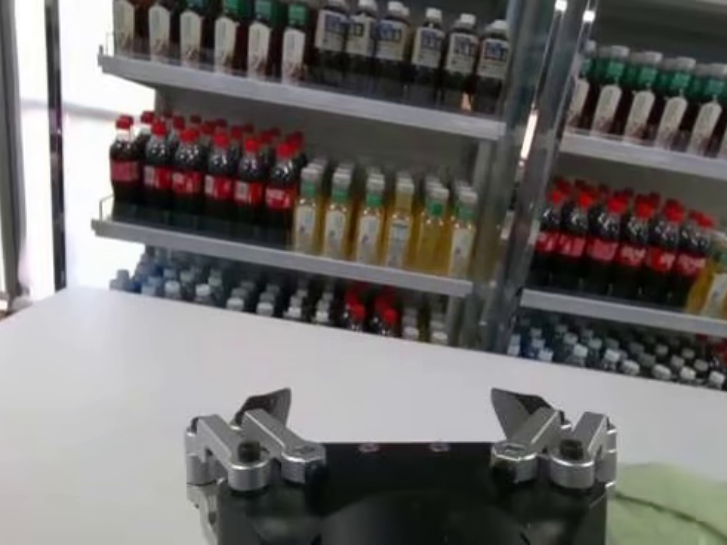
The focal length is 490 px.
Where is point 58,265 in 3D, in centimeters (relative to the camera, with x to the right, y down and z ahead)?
(-66.8, -1.4, 106.3)

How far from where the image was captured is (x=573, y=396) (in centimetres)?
54.1

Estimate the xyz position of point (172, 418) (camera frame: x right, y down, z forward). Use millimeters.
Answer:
(-158, 120, 400)

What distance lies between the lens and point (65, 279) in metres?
1.091

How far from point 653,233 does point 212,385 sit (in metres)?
1.067

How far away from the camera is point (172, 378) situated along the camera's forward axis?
0.454 m

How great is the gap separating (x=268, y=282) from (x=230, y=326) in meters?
0.787

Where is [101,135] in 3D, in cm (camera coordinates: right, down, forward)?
(-92.3, -48.1, 171.6)

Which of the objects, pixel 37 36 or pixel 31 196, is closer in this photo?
pixel 37 36

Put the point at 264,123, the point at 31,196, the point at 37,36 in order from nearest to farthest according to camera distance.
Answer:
1. the point at 264,123
2. the point at 37,36
3. the point at 31,196

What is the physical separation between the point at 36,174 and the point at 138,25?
1.061 meters

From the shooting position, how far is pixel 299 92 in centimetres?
104.8

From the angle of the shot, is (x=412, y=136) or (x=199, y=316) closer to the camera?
(x=199, y=316)

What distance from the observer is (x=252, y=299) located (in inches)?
49.46

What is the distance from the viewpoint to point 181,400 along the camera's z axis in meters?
0.425

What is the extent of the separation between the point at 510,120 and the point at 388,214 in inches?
12.96

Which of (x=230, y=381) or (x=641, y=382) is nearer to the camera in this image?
(x=230, y=381)

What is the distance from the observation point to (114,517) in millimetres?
302

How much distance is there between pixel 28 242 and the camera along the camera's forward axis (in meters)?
1.882

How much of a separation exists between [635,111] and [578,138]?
6.25 inches

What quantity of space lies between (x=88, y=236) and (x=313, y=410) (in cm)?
170.4

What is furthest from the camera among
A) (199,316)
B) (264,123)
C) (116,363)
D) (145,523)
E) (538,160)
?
(264,123)

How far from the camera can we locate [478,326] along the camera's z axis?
3.552ft
